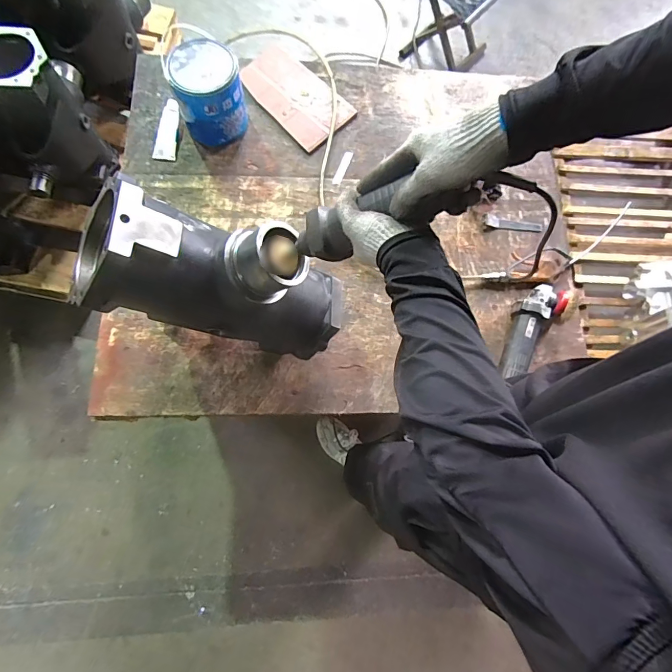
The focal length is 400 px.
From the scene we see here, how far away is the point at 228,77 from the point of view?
0.860 m

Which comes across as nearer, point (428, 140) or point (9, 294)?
point (428, 140)

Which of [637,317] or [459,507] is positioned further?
[637,317]

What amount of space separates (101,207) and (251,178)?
0.443 metres

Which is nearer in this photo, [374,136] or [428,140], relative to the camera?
[428,140]

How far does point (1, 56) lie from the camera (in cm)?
100.1

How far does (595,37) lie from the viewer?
1.812 m

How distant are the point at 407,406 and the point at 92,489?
1.171m

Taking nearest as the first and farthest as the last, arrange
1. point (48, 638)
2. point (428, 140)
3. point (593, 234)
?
point (428, 140) → point (48, 638) → point (593, 234)

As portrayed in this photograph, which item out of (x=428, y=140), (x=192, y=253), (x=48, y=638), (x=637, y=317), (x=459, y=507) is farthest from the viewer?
(x=637, y=317)

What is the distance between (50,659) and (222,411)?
2.706 ft

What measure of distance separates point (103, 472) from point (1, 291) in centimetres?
66.3

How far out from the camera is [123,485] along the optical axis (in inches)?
46.12

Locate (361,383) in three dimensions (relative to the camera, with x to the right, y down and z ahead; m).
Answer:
(0.054, 0.102, 0.863)

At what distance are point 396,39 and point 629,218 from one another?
1.176 metres

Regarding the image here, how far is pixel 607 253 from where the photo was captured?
1.436 m

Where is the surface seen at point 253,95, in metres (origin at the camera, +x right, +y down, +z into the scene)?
(-0.207, -0.608, 1.018)

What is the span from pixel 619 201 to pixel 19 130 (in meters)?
1.905

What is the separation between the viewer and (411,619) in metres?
1.156

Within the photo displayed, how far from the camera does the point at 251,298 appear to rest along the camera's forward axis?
0.601 meters

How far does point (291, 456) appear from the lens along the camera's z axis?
129.1 cm

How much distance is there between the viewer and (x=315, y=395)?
848mm

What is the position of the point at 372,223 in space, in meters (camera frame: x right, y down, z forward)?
(0.038, -0.118, 0.422)
